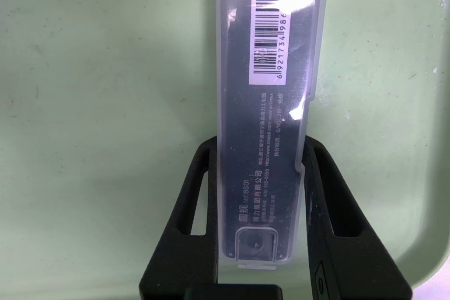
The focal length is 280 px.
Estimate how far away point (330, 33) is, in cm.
10.8
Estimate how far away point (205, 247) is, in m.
0.073
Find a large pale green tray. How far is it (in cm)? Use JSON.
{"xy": [84, 75], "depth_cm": 11.7}
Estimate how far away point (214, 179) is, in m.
0.096
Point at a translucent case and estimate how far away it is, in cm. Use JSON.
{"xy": [268, 29], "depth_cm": 9.1}
